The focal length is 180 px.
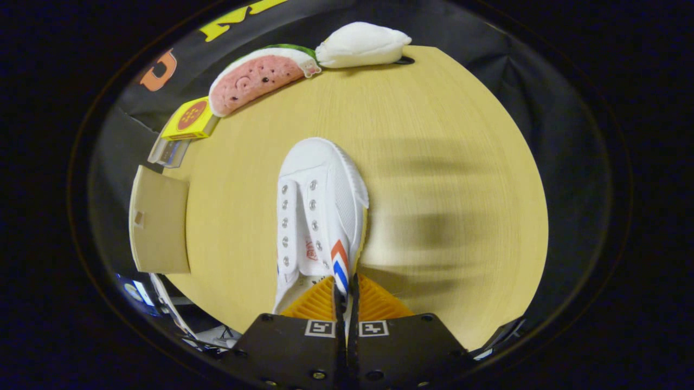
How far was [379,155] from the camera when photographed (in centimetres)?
19.8

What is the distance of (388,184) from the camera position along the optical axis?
18.6cm

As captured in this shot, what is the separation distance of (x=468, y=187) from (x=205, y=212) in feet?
1.431

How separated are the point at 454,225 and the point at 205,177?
1.532ft

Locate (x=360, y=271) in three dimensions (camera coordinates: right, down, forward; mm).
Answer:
(9, 88, 168)

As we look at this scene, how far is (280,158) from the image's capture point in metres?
0.234

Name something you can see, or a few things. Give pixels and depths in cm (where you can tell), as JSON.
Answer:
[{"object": "white canvas shoe", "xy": [317, 217], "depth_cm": 13.8}, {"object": "round wooden table", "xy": [434, 135], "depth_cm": 18.9}, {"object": "flat cardboard panel", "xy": [159, 225]}, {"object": "yellow box", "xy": [190, 119]}, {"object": "white plush", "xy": [362, 44]}, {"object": "watermelon-slice plush", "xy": [254, 78]}]

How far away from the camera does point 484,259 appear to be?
0.452ft

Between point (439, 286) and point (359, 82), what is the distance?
0.381m

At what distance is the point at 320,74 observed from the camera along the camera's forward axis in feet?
0.987

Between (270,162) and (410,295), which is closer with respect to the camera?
(410,295)

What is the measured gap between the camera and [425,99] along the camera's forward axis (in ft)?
0.691

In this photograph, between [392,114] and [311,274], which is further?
[392,114]

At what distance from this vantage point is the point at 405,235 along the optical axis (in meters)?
0.168

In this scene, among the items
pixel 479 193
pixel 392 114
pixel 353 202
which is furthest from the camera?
pixel 392 114

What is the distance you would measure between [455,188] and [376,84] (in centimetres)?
24.4

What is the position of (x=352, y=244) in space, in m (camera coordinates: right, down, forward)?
(0.000, 0.039, 0.127)

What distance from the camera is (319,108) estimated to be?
253mm
